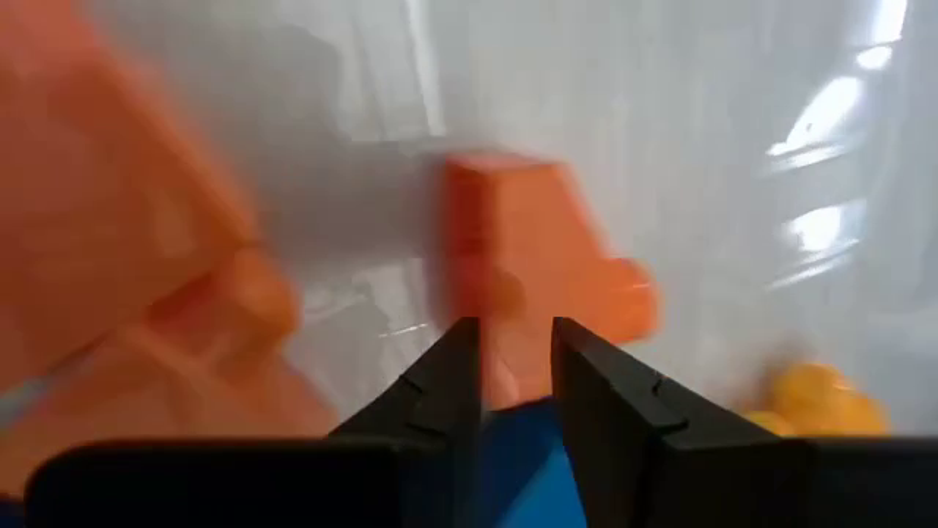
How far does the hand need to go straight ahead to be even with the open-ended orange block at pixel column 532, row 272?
1.8 centimetres more.
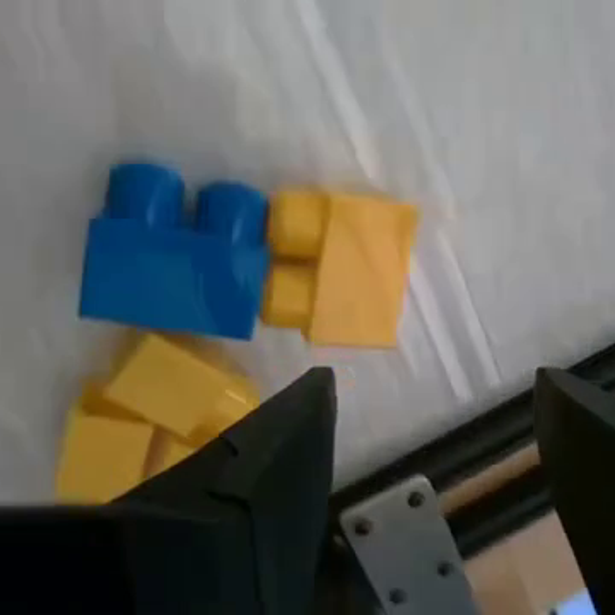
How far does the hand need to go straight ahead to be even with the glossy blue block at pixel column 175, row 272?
10.4 centimetres more.
